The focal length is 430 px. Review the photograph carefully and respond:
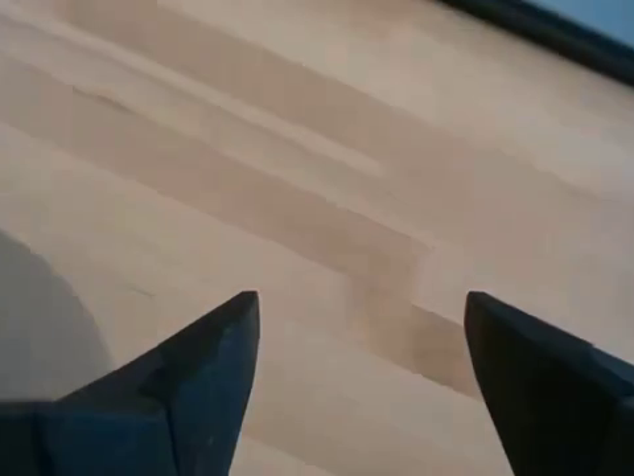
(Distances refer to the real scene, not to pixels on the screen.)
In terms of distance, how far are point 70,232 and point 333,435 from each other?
25.6 centimetres

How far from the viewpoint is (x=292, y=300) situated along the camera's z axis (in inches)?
13.15

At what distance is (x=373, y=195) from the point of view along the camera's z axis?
34.3 cm

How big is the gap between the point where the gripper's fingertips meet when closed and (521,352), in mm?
40

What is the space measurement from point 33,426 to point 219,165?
0.32m

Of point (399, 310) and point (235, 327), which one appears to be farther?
point (399, 310)

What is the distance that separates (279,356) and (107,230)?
165 millimetres

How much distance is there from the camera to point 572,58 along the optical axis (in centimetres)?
35.4

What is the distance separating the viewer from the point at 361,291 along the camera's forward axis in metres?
0.34

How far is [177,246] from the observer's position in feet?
1.10

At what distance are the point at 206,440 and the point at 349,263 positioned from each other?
27.3 centimetres

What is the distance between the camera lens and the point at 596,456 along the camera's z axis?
61 mm

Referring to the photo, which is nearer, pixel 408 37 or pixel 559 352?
pixel 559 352

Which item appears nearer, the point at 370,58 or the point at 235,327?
the point at 235,327

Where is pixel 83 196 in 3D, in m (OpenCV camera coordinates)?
(-0.182, -0.032, 0.335)

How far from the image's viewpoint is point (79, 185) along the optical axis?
0.34m

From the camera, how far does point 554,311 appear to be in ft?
1.11

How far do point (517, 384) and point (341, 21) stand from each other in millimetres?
343

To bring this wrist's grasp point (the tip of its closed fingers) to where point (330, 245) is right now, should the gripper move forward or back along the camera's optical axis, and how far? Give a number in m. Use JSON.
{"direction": "forward", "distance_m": 0.230}

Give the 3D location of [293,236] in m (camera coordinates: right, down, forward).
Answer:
(-0.018, -0.002, 0.338)

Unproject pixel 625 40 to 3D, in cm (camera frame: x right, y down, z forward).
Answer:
(26.1, -16.7, 35.4)

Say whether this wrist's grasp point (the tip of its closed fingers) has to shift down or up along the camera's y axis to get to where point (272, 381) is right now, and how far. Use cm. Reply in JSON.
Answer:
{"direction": "down", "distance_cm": 9.2}

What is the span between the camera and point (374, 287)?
0.34m

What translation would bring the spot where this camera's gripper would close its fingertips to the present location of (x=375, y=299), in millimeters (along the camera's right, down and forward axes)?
(34, 30, 227)

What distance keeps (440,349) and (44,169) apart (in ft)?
1.12
